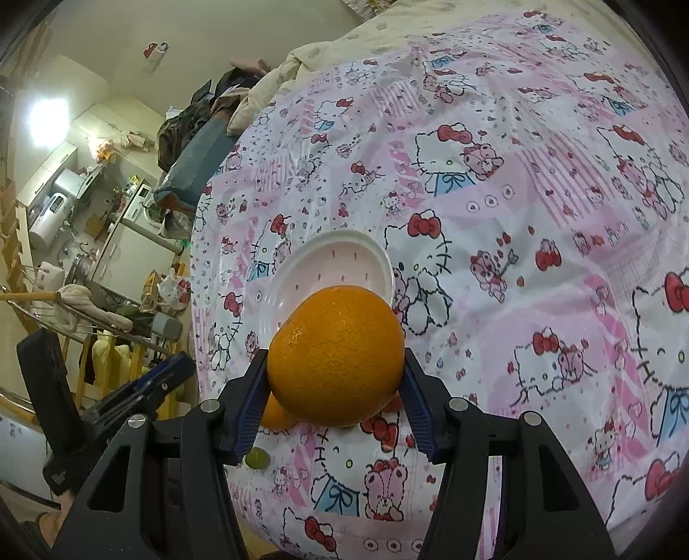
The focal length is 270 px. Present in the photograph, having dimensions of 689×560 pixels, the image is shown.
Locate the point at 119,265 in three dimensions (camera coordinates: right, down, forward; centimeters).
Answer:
(-199.4, -19.9, 188.4)

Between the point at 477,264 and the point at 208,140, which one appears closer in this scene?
the point at 477,264

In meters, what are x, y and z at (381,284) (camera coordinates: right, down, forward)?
(0.052, -0.003, 0.286)

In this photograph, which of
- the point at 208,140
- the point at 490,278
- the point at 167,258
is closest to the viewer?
the point at 490,278

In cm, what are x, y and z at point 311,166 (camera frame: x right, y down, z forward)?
(-4.3, -23.3, 47.5)

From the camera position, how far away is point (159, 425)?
6.2cm

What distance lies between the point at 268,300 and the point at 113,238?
257.5 cm

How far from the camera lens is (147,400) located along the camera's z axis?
0.14 m

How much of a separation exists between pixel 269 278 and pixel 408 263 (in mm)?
222

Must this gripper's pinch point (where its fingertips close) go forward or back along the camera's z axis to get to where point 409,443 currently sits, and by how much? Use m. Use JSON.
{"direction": "forward", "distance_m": 0.067}

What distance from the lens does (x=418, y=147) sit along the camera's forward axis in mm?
329

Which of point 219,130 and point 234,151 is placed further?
point 219,130

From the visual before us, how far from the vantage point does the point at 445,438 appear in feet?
0.20

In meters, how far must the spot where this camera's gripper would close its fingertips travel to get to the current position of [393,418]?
0.14

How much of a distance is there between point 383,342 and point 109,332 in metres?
1.96

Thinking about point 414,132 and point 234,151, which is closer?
point 414,132

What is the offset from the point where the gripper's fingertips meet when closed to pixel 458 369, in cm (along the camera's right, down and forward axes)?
(10.5, 3.3, 7.1)

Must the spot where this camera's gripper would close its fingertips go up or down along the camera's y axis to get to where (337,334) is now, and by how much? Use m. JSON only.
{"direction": "up", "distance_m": 0.020}

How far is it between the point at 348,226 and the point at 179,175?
47.5 cm

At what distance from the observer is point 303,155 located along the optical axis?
19.36 inches

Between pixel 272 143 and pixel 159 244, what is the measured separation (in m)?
2.36

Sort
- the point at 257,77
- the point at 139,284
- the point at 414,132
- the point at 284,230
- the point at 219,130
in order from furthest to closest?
the point at 139,284, the point at 257,77, the point at 219,130, the point at 284,230, the point at 414,132

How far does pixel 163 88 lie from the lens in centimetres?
103.9

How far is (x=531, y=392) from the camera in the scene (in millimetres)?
150

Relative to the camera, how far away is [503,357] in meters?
0.18

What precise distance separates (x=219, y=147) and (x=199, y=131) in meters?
0.12

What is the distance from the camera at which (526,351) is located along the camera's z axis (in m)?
0.17
